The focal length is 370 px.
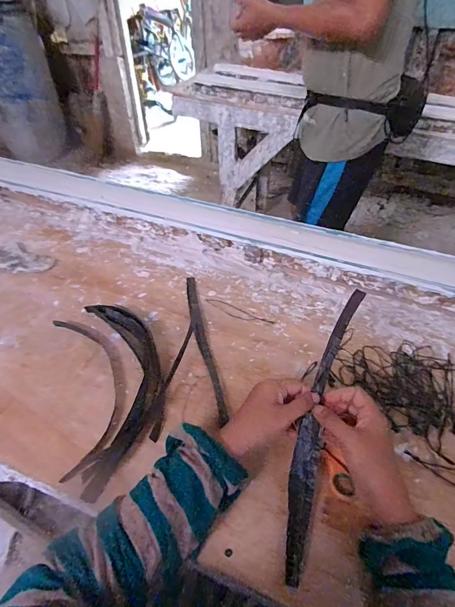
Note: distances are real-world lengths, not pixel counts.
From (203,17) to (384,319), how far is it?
2281 mm

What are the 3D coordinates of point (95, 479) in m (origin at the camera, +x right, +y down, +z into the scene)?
(-0.156, 0.207, 0.433)

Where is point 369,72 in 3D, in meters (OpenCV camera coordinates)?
(0.357, -0.581, 0.921)

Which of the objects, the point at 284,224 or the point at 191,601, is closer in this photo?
the point at 191,601

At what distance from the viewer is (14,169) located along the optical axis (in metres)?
0.925

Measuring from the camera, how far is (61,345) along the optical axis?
585 mm

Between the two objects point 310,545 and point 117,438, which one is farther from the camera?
point 117,438

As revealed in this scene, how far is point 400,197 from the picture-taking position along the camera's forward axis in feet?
7.774

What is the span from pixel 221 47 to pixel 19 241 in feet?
6.507

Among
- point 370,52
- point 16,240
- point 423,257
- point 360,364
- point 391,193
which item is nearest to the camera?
point 360,364

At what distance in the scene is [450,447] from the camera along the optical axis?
46.9cm

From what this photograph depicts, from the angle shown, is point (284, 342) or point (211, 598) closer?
point (211, 598)

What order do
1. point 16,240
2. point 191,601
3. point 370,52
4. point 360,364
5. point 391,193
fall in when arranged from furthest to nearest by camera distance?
1. point 391,193
2. point 370,52
3. point 16,240
4. point 360,364
5. point 191,601

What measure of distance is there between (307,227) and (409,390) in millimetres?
365

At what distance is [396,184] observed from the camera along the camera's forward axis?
232.4cm

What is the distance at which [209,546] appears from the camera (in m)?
0.391

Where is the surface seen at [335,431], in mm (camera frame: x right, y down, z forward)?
(118, 140, 402)

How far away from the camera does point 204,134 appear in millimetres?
2581

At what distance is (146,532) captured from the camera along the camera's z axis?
0.359 m

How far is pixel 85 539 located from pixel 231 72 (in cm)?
167.3

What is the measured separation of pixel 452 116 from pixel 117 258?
123.2 centimetres

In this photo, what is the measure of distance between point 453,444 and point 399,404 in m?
0.077

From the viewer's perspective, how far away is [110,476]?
43.7 centimetres
